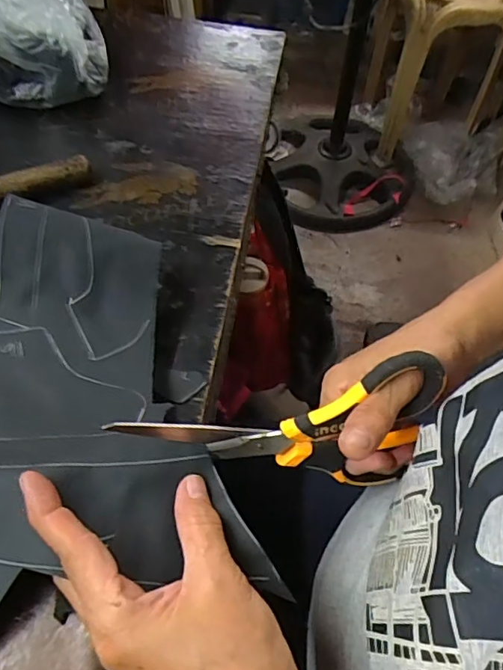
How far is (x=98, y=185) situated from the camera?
45.5 centimetres

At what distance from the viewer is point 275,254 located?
0.765 metres

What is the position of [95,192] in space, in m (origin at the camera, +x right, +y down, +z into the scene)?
(-0.133, -0.121, 0.450)

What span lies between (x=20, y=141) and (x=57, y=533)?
1.259ft

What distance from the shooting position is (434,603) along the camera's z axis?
21.9 centimetres

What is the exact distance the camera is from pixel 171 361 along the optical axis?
0.356m

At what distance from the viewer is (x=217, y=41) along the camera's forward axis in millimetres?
597

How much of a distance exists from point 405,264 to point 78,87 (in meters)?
1.055

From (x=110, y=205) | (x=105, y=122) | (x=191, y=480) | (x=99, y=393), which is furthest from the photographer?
(x=105, y=122)

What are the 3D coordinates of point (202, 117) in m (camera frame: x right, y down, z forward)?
(-0.048, -0.211, 0.517)

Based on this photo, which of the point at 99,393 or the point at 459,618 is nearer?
the point at 459,618

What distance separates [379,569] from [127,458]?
144 millimetres

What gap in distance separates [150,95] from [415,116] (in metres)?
1.244

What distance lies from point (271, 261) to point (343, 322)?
0.519 m

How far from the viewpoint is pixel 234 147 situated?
493 millimetres

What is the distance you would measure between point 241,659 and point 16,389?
20.1 cm

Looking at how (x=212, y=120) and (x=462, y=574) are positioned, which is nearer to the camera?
(x=462, y=574)

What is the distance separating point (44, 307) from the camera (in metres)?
0.341

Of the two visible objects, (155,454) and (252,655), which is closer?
(252,655)

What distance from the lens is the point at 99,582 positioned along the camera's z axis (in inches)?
8.74

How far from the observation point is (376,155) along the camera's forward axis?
1555 mm

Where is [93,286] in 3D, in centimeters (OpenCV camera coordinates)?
(-10.5, -3.2, 34.9)

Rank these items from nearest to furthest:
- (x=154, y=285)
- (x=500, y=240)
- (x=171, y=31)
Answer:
(x=154, y=285)
(x=171, y=31)
(x=500, y=240)
